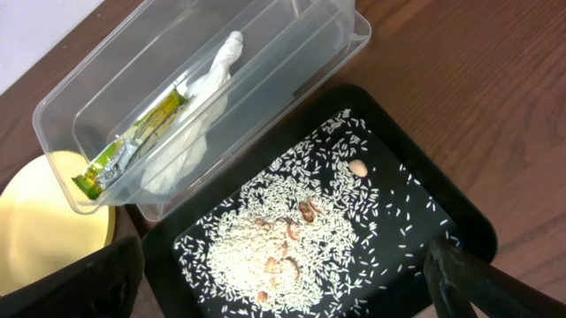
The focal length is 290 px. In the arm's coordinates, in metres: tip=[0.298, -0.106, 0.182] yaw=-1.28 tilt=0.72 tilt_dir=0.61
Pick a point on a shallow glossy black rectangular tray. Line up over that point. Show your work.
Shallow glossy black rectangular tray: at (400, 301)
Spot straight below the gripper: (334, 241)
Error right in the image ≈ 0.053 m
Error up in the image ≈ -0.049 m
Image right, in the arm's axes = (cos(yaw), sin(yaw)) = (cos(-1.28), sin(-1.28)) = (0.287, -0.958)
Image up, in the arm's axes = (-sin(yaw), cos(yaw)) = (0.958, 0.287)
Move = error right · image right + error up · image up = 0.053 · (0.287, -0.958) + (-0.049) · (0.958, 0.287) = (-0.032, -0.065) m
New position = tip + move = (0.298, -0.106) + (-0.032, -0.065) = (0.266, -0.171) m
Length of the move = √((-0.032)² + (-0.065)²) = 0.072 m
Lined up to begin with (within 0.02 m)? 0.072 ≥ 0.02, so no
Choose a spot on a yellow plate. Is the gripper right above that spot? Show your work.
Yellow plate: at (49, 235)
Spot straight below the gripper: (334, 241)
Error right in the image ≈ -0.352 m
Error up in the image ≈ 0.002 m
Image right, in the arm's axes = (cos(yaw), sin(yaw)) = (cos(-1.28), sin(-1.28)) = (0.287, -0.958)
Image up, in the arm's axes = (-sin(yaw), cos(yaw)) = (0.958, 0.287)
Move = error right · image right + error up · image up = -0.352 · (0.287, -0.958) + 0.002 · (0.958, 0.287) = (-0.099, 0.338) m
New position = tip + move = (0.298, -0.106) + (-0.099, 0.338) = (0.199, 0.232) m
Length of the move = √((-0.099)² + 0.338²) = 0.352 m
Lined up (within 0.02 m)? 0.352 ≥ 0.02, so no
